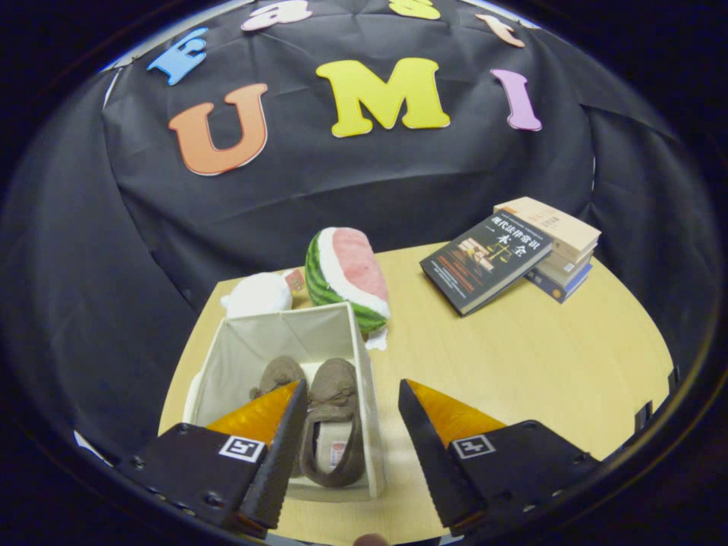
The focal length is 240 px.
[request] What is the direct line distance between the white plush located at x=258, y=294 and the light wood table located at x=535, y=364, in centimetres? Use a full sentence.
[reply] distance from the white plush located at x=258, y=294 to the light wood table located at x=535, y=364 is roughly 53 centimetres
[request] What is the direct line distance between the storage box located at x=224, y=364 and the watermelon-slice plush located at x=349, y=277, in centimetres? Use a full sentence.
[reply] distance from the storage box located at x=224, y=364 to the watermelon-slice plush located at x=349, y=277 is roughly 27 centimetres
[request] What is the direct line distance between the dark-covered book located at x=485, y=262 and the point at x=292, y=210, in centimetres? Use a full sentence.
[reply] distance from the dark-covered book located at x=485, y=262 to the point at x=292, y=210 is roughly 56 centimetres
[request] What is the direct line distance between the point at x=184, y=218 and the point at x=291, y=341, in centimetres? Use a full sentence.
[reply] distance from the point at x=184, y=218 to the point at x=291, y=341 is roughly 66 centimetres
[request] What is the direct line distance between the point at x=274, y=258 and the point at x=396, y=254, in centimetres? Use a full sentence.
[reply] distance from the point at x=274, y=258 to the point at x=396, y=254 is roughly 41 centimetres
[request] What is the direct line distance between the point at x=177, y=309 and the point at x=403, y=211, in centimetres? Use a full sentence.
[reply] distance from the point at x=177, y=309 to the point at x=403, y=211 is roughly 95 centimetres
